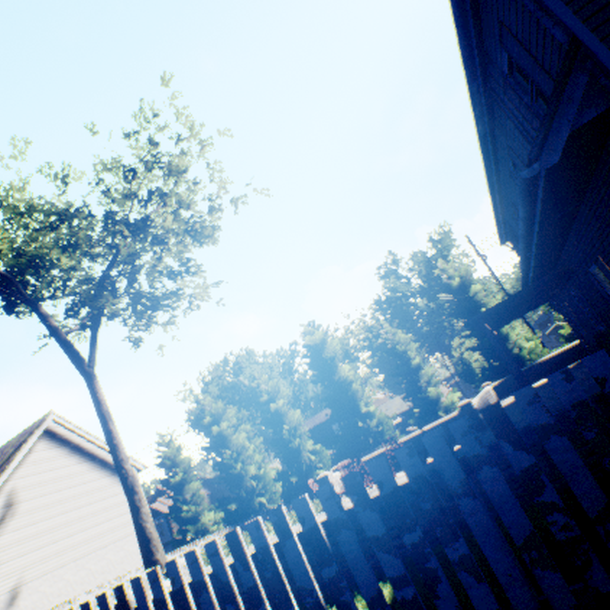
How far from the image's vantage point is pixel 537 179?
232 inches

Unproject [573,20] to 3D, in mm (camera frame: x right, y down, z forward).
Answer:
(3272, -3486, 5609)

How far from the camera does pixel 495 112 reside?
36.4 feet

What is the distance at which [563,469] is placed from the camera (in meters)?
2.61

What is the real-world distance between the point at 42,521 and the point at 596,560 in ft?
88.6

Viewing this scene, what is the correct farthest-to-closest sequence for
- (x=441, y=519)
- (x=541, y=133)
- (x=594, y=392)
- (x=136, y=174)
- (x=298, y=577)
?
(x=136, y=174) > (x=541, y=133) > (x=594, y=392) > (x=298, y=577) > (x=441, y=519)

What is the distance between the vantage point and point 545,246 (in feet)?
39.2

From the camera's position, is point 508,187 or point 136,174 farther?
point 136,174

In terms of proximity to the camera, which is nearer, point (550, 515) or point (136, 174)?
point (550, 515)

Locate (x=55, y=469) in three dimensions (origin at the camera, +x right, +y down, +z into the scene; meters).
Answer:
(-13.57, 8.84, 25.13)

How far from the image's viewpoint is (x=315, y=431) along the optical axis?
64.0 m

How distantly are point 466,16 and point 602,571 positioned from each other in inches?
330

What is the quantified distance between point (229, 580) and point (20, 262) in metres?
21.1

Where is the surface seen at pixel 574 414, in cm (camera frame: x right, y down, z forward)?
(148, 59, 261)

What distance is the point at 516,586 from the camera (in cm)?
265

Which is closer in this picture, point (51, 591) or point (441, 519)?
point (441, 519)

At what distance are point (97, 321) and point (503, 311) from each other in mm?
16295

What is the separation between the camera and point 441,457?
2.87m

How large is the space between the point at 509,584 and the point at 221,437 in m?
36.8

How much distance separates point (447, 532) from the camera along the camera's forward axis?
282cm

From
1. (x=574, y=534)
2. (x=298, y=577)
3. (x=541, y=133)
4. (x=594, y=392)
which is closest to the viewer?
(x=574, y=534)

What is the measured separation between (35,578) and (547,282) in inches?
993

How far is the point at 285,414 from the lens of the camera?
3608 cm
